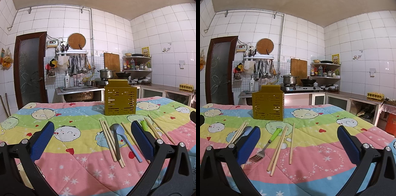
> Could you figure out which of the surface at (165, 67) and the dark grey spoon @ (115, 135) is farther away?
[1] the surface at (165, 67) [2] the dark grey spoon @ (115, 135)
1
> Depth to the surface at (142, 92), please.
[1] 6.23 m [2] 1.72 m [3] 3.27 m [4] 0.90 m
2
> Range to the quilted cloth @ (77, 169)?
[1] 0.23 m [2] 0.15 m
2
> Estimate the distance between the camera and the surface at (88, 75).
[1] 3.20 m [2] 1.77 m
2
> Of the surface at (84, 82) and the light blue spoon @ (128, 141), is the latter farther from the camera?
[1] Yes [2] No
2
